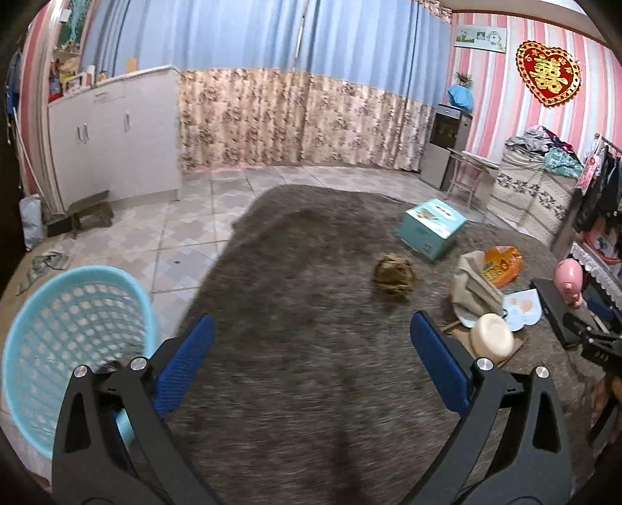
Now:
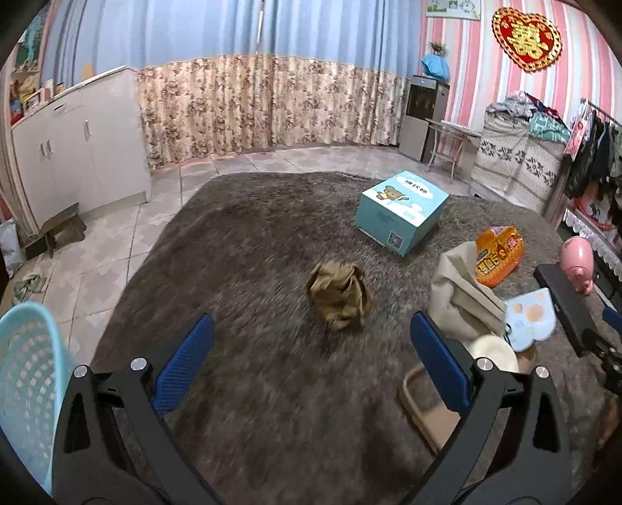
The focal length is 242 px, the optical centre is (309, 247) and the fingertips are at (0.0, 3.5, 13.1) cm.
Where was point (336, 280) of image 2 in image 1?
[397, 263]
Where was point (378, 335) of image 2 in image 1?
[418, 307]
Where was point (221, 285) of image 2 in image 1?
[308, 265]
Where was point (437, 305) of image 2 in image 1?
[457, 287]
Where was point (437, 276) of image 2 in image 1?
[457, 269]
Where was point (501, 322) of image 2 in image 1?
[500, 306]
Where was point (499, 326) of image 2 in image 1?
[499, 308]
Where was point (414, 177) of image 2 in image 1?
[442, 203]
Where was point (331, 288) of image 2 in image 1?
[394, 268]
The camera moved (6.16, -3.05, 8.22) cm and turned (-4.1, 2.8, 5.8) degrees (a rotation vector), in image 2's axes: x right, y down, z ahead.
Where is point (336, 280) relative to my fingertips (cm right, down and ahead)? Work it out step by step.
In image 1: (397, 263)
Lens distortion: too large to triangulate
Estimated depth ~ 16.0 cm
Right of the camera = (x - centre x) * depth / focal length = (336 - 309) * 16.0 / 242 = 1.8 cm
Down from the camera = (y - centre y) * depth / focal length = (280 - 247) * 16.0 / 242 = 2.2 cm
From the fingertips = (right, down, depth) - fingertips = (1.8, 2.2, 16.0) - (0.0, 3.5, 13.1) = (1.8, -1.3, 2.9) cm
Between the fingers? no
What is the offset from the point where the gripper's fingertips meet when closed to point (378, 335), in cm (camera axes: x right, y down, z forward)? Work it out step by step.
In image 1: (418, 307)
Lens distortion: small
Corrected for the turn = (418, 307) rotated by (4.1, -2.8, -5.8) degrees = (407, 278)
Shift in y = 278 - 335 = -57 px
Pixels from centre = 278 - 247 = 31 px
Depth = (focal length * move down - pixels from centre * move ahead) / shift = (242 * (-3.05) - 31 * 8.22) / (-57) = (-738.1 - 254.82) / (-57) = -992.92 / (-57) = 17.4 cm
Right of the camera ~ 5.3 cm
Down from the camera ~ 6.9 cm
From the fingertips = (right, down, depth) - fingertips = (5.3, 6.9, 17.4) - (0.0, 3.5, 13.1) = (5.3, 3.4, 4.3) cm
Between the fingers? no
